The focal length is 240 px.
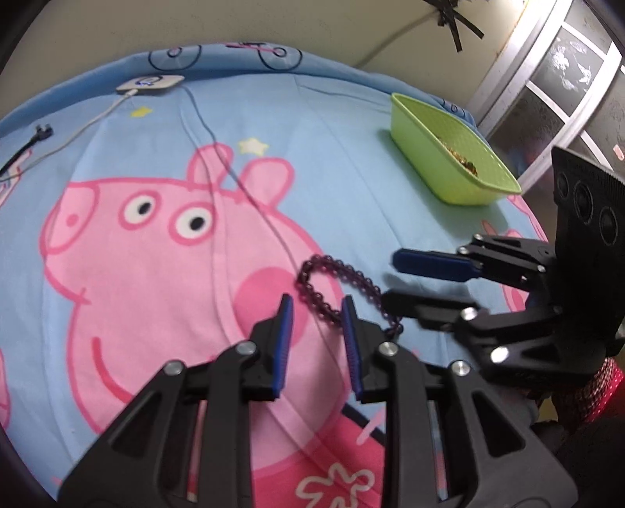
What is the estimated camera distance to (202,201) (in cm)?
14.7

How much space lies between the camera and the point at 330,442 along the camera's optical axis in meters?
0.09

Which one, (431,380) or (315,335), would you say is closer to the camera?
(431,380)

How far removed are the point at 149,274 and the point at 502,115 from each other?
2.558ft

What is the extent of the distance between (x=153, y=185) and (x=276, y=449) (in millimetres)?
182

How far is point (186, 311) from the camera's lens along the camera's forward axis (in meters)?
0.11

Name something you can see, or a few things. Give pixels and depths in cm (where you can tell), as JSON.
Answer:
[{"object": "dark purple bead bracelet", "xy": [332, 281]}, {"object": "white charger puck", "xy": [150, 83], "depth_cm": 20.1}, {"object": "blue Peppa Pig sheet", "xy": [312, 156], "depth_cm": 20.5}, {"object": "green basket", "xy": [429, 156], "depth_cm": 21.4}]

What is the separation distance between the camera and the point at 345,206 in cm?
18.2

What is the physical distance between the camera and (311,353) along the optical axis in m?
0.12

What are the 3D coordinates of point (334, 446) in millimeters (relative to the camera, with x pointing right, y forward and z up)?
(10, 93, -103)

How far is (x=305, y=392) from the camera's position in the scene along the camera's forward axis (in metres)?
0.11

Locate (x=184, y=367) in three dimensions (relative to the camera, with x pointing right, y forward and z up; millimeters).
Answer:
(-44, 64, -40)

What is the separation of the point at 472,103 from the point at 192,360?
76.4cm

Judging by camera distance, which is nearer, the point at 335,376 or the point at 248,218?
the point at 335,376

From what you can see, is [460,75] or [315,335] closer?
[315,335]

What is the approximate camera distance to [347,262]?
0.16m

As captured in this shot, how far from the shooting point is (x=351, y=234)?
0.17m

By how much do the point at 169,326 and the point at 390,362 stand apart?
10.5 cm
